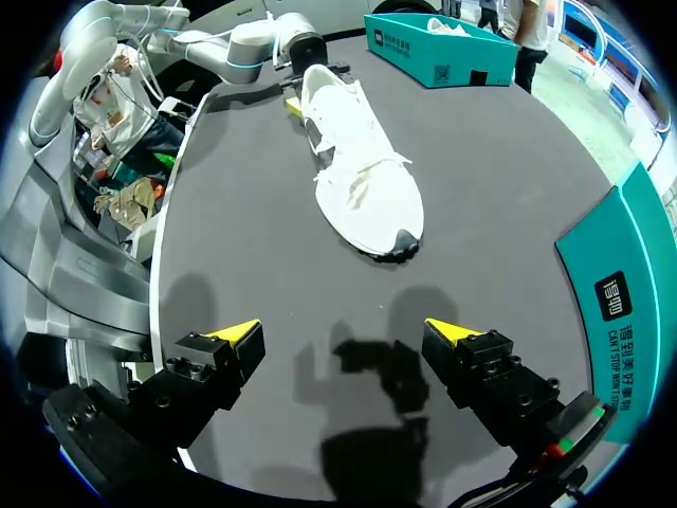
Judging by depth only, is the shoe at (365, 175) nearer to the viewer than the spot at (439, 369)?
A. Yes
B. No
B
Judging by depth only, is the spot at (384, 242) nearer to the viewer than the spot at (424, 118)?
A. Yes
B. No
A
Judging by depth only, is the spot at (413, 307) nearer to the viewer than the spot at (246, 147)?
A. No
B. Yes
B
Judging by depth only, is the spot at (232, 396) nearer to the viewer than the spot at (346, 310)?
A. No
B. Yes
B
